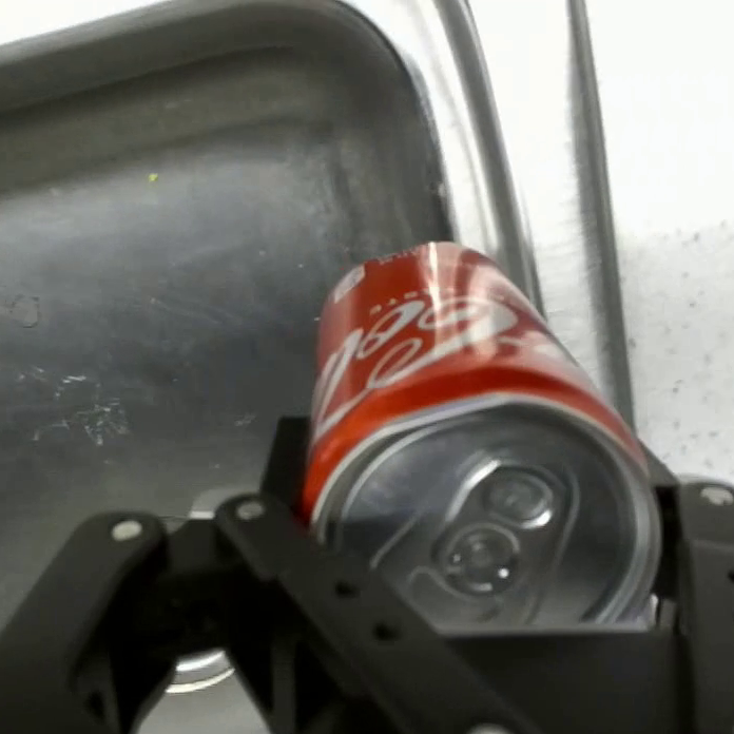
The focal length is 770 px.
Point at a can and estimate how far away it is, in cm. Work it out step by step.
Location: (478, 481)
Edge pixels: (311, 441), (633, 432)
Span in pixels = sqrt((633 - 311)**2 + (441 - 432)**2) = 322 px
True span ~ 5.4 cm
Distance = focal length * true span / span in pixels = 770 * 5.4 / 322 = 12.9 cm
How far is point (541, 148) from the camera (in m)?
0.242
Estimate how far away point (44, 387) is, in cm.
40.4
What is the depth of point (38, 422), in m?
0.410
